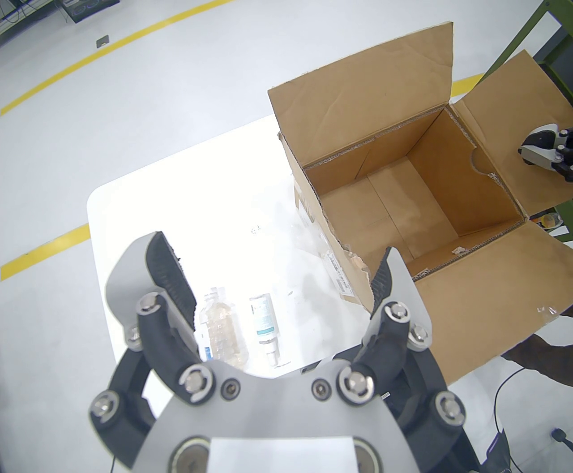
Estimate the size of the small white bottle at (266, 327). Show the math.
Real size ≈ 14.5 cm
Opposite edges: (259, 295), (275, 366)
Size in pixels = √((275 - 259)² + (366 - 295)²) = 73 px
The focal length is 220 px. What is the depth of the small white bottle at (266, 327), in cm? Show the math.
Depth = focal length · real size / size in pixels = 220 · 14.5 / 73 = 43.7 cm
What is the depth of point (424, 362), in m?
0.077
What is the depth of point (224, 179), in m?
0.538
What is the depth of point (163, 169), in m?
0.560
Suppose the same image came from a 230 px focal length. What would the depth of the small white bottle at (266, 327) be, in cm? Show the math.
Depth = focal length · real size / size in pixels = 230 · 14.5 / 73 = 45.7 cm
